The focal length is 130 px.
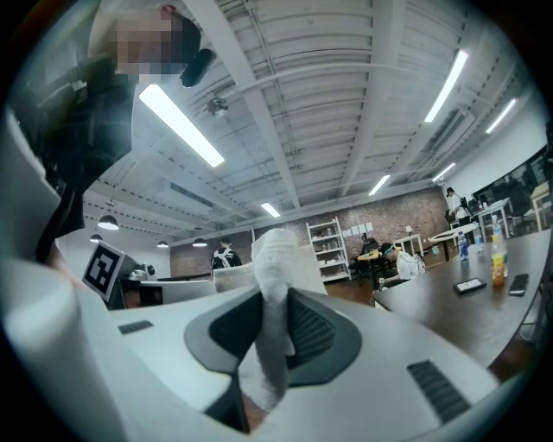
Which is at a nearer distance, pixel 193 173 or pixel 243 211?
pixel 193 173

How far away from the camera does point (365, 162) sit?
9.499 feet

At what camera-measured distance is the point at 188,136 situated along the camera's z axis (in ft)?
3.514

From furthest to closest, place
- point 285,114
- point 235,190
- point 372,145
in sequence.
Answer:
point 235,190 > point 372,145 > point 285,114

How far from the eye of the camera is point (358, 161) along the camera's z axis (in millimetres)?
2363

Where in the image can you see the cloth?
(274, 302)

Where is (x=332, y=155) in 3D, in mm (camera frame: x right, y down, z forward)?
(1194, -1383, 2553)

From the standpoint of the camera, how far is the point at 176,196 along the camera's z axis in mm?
2415

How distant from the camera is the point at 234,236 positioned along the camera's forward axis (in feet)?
16.849

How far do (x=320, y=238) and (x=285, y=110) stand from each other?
132.64 inches

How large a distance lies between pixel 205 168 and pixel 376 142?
143.56 inches

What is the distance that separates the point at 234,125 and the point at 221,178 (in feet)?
4.470

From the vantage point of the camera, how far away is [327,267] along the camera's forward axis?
413.9cm

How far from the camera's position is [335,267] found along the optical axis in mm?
4070

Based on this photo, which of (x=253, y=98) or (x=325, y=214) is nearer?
(x=253, y=98)

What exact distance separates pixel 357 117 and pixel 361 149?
600 millimetres

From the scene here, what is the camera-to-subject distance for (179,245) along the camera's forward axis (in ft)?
18.452

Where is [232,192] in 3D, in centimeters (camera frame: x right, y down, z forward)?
(-119.5, -73.1, 336.3)
